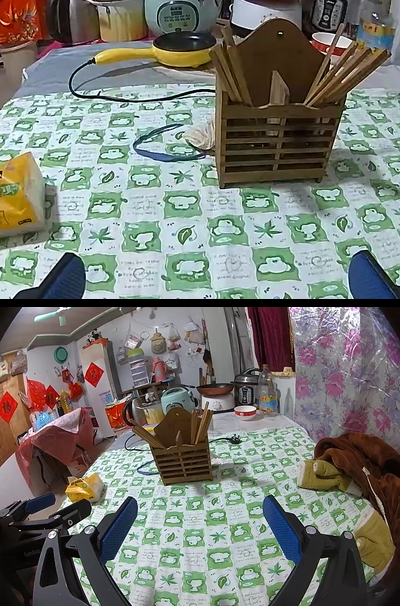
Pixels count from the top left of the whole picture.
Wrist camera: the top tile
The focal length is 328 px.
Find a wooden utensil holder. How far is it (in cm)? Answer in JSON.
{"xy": [278, 137], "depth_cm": 37.7}
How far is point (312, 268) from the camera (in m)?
0.325
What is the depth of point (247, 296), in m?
0.299
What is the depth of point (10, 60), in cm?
161.1
